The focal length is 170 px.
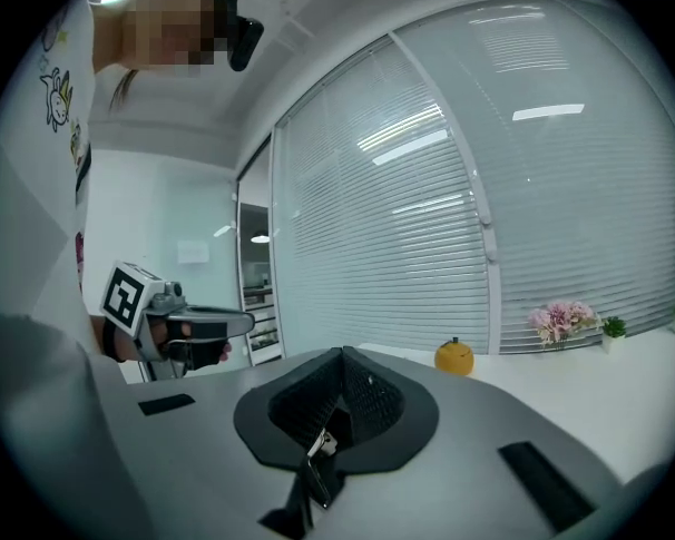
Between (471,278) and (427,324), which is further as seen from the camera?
(427,324)

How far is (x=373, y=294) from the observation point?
0.60 m

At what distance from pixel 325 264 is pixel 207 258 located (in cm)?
148.8

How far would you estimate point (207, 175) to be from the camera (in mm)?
1543

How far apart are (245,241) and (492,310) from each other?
93.60 inches

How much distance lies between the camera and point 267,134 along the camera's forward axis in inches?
47.98

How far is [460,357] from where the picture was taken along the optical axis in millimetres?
303

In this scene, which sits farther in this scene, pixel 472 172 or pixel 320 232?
pixel 320 232

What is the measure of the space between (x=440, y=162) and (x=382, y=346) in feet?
2.12

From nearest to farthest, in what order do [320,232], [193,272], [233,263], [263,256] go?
[320,232]
[193,272]
[233,263]
[263,256]

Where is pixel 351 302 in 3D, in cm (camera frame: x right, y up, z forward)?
(5.6, -13.1, 67.0)

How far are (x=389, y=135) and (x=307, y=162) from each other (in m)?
0.51

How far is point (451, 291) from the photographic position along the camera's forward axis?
1.406ft

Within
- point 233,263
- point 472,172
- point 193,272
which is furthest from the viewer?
point 233,263

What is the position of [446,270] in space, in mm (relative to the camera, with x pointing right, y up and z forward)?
(315, -1, 439)

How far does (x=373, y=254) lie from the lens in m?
0.60

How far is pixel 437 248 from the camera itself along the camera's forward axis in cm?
45.5

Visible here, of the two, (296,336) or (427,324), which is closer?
(427,324)

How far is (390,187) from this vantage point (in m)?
0.55

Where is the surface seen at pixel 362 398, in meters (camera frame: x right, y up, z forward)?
(0.014, -0.070, 0.078)

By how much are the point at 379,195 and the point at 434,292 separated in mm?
386

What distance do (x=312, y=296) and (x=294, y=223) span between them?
434mm

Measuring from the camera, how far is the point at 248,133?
1545 millimetres
